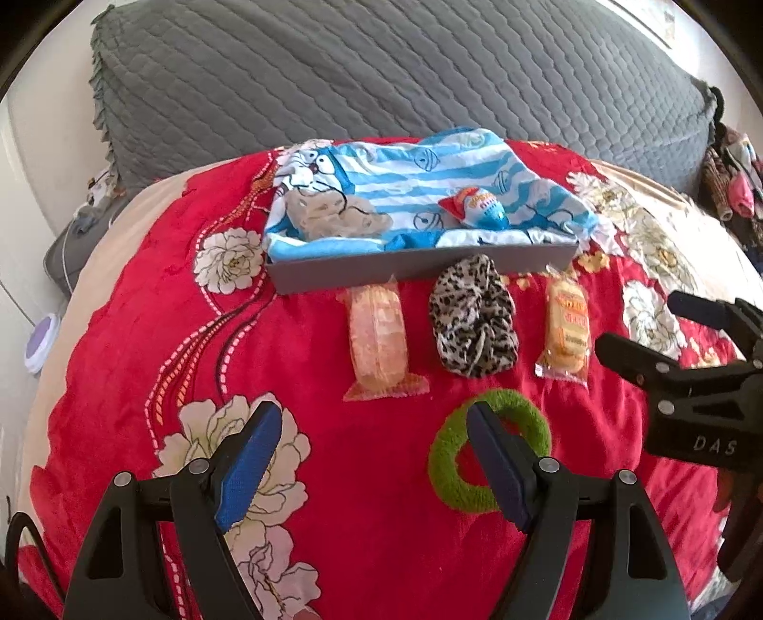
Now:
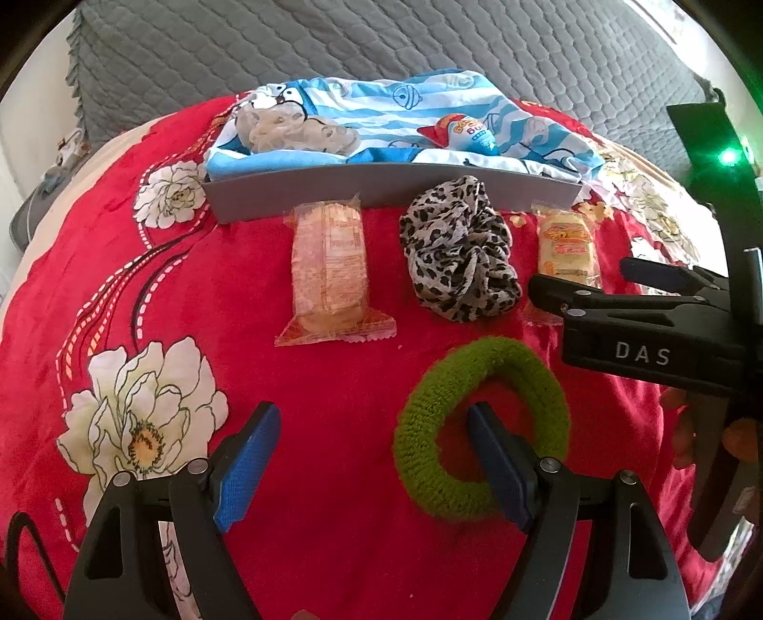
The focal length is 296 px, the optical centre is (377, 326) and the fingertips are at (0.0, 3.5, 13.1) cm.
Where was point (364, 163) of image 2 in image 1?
[398, 250]
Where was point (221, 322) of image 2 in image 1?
[295, 381]
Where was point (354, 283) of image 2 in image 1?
[398, 355]
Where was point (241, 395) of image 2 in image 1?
[318, 436]
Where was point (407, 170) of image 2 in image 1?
[432, 253]
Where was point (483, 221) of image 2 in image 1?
[492, 295]
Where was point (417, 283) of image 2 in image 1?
[442, 357]
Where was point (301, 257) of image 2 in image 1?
[358, 335]
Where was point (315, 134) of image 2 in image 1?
[356, 221]
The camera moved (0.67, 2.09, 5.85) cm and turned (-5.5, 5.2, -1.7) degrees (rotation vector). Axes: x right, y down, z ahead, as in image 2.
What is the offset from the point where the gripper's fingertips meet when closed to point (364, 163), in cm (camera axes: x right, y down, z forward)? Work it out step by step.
Same point in image 1: (398, 250)
Lens distortion: too large to triangulate
Estimated depth ≈ 16.8 cm
Right of the camera ≈ -0.8 cm
Down from the camera ≈ -10.4 cm
Offset = (right, down, depth) - fingertips = (-0.8, -10.4, 16.8) - (0.0, 3.5, 13.1) = (-0.8, -13.9, 3.7) cm
Between the fingers? no
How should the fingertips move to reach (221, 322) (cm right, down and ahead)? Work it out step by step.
Same point in image 1: (295, 381)
Lens distortion: too large to triangulate
Estimated depth ≈ 14.5 cm
Right of the camera ≈ -8.5 cm
Down from the camera ≈ -0.2 cm
Offset = (right, down, depth) - fingertips = (-8.5, -0.2, 14.5) - (0.0, 3.5, 13.1) = (-8.5, -3.7, 1.4) cm
Between the fingers? no
